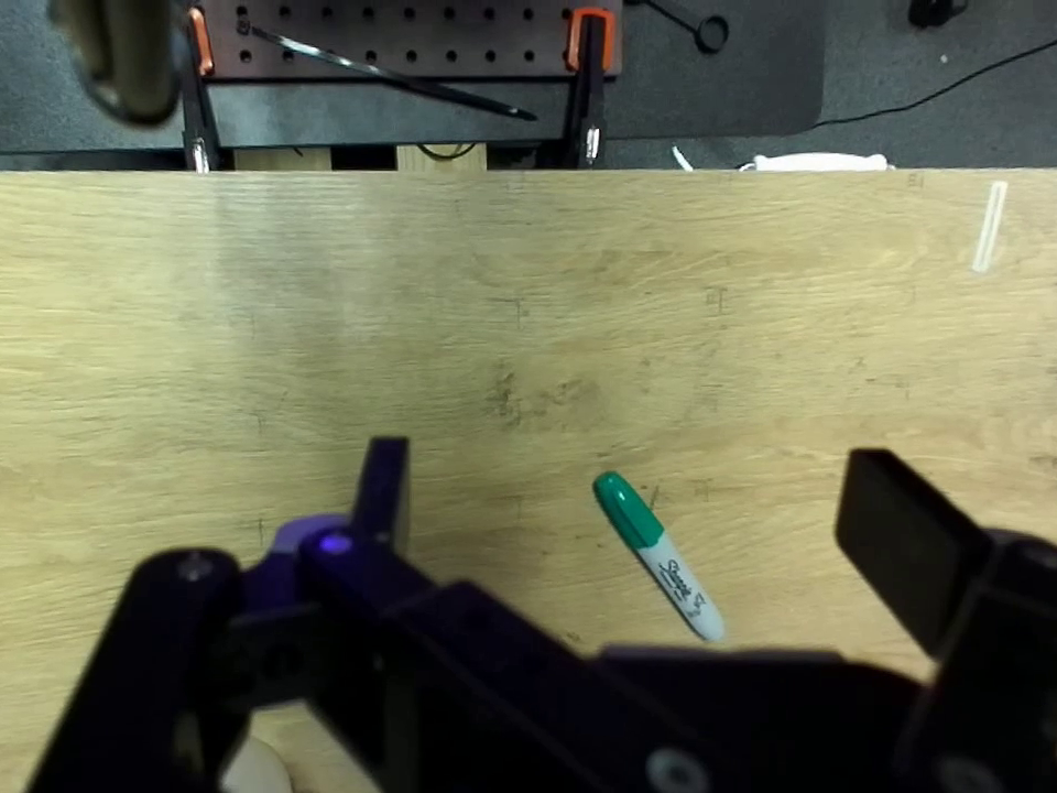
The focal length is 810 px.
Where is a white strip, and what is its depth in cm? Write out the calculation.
Location: (990, 226)
Opposite edges: (980, 272), (1000, 180)
Size in pixels = √((1000 − 980)² + (272 − 180)²) = 94 px
Actual size ≈ 5.8 cm
Depth = focal length × actual size / size in pixels = 810 × 5.8 / 94 = 50.0 cm
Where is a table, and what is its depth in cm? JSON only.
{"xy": [76, 329], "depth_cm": 43.3}
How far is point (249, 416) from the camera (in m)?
0.457
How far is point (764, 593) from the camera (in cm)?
53.8
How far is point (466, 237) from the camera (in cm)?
46.0
